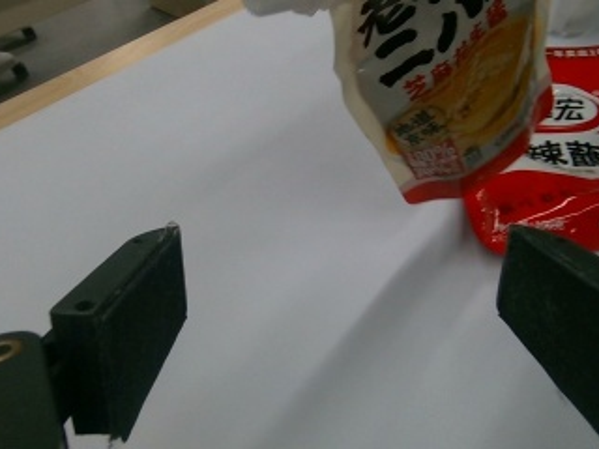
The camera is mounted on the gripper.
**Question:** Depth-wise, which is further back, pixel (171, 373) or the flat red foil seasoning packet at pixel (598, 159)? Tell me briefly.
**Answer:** I think the flat red foil seasoning packet at pixel (598, 159).

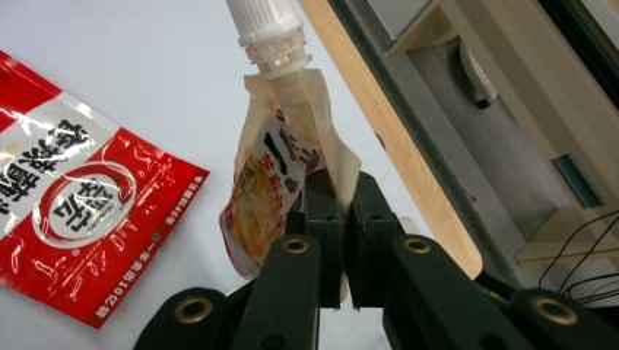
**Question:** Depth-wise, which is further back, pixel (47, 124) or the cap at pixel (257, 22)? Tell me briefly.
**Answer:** I think pixel (47, 124).

